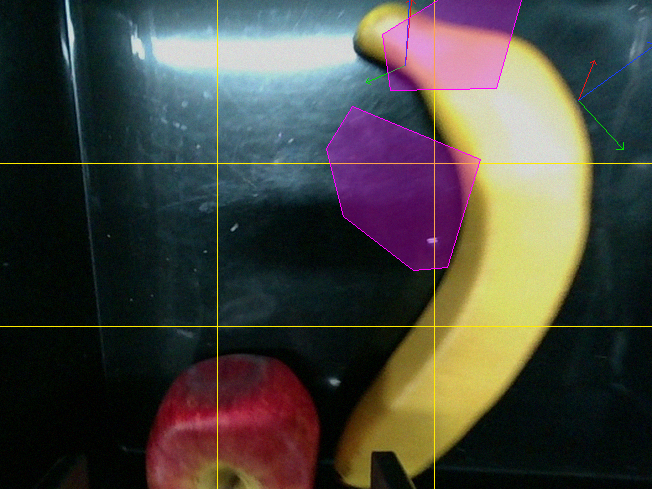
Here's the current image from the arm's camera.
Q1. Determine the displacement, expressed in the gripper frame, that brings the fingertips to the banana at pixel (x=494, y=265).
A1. Right: 9.1 cm; up: 6.8 cm; forward: 0.8 cm

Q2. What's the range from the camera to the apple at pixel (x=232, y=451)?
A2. ~16.6 cm

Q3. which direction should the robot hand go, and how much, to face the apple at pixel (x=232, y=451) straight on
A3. Left: 0.0 cm; up: 0.3 cm

